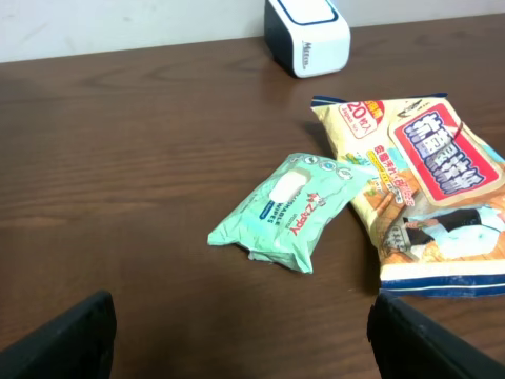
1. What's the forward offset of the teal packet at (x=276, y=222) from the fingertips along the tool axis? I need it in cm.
14.0 centimetres
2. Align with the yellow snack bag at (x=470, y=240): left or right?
right
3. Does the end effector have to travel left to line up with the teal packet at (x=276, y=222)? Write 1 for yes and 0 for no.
0
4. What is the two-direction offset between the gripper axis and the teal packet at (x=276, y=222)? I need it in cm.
2.6 centimetres right, 5.7 centimetres down
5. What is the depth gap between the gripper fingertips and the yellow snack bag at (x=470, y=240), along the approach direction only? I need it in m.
0.103 metres
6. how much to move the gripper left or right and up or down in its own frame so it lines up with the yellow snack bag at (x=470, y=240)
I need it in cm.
14.2 centimetres right, 4.7 centimetres down
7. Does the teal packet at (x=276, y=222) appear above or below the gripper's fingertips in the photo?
above
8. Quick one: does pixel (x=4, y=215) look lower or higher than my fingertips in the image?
higher
